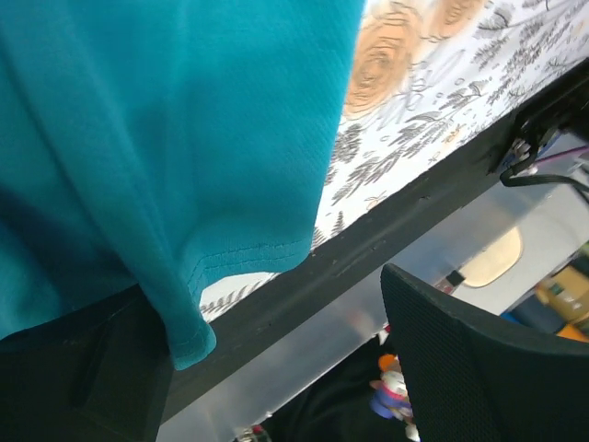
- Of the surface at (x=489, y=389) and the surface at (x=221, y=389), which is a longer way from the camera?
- Probably the surface at (x=221, y=389).
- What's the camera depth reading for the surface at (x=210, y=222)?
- Roughly 130mm from the viewpoint.
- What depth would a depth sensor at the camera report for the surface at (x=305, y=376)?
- It's roughly 553mm from the lens.
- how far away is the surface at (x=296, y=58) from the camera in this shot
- 100mm, roughly.
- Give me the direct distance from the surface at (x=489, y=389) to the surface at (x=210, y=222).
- 97mm or so.
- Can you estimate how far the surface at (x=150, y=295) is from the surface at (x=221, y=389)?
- Approximately 259mm.
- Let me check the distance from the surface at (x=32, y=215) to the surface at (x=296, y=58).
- Around 80mm.
